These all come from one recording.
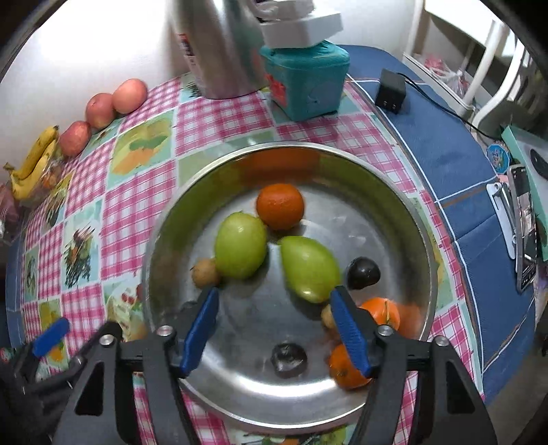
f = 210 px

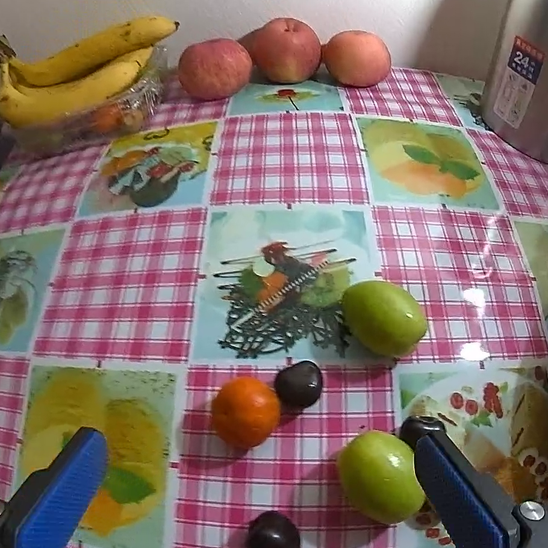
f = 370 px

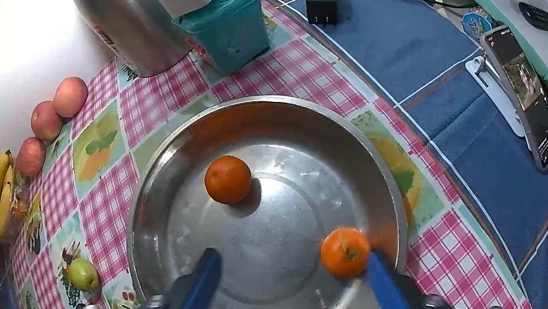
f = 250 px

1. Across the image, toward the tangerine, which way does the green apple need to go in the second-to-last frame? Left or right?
left
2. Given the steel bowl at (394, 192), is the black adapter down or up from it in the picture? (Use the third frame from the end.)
up
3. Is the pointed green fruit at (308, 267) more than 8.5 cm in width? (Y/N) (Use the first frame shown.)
N
